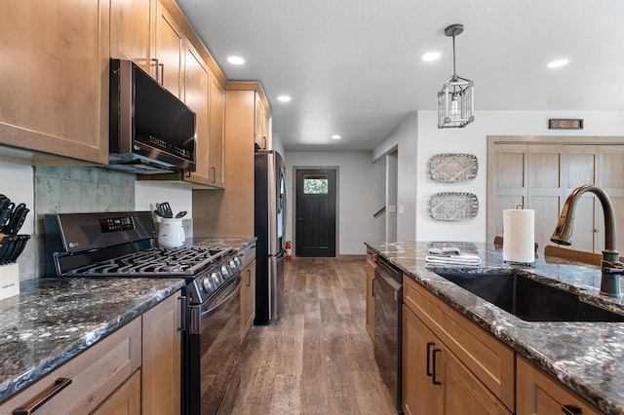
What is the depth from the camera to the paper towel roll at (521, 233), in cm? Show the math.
Edge pixels: (519, 209), (519, 263)
Actual size across the view ≈ 27.6 cm
Size in the image = 263 - 209 = 54 px
Focal length ≈ 310 px
Distance from the camera = focal length * actual size / size in the image = 310 * 27.6 / 54 = 158.4 cm
